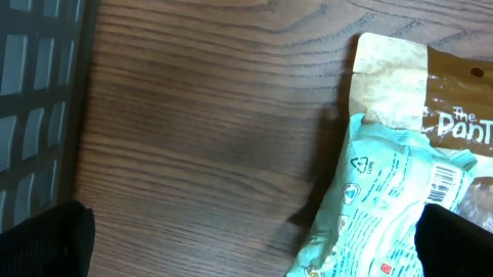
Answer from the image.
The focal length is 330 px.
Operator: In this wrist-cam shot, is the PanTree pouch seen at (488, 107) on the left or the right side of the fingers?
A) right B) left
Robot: A) right
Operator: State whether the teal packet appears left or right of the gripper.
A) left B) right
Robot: B) right
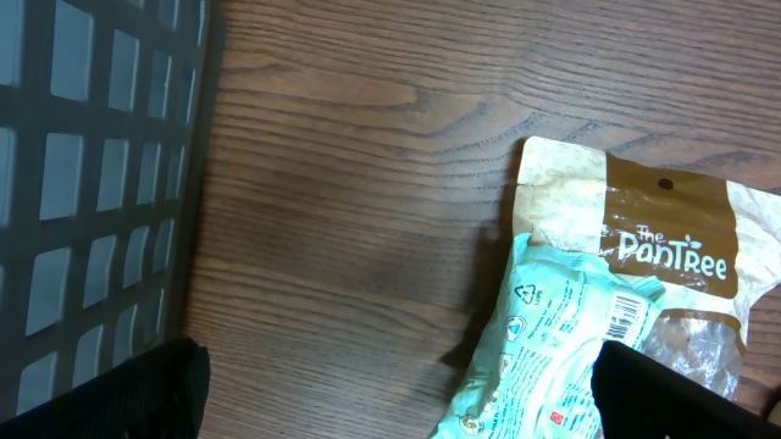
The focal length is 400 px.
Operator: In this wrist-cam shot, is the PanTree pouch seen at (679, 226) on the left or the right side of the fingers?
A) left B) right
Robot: B) right
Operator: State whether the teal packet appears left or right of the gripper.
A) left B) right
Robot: B) right
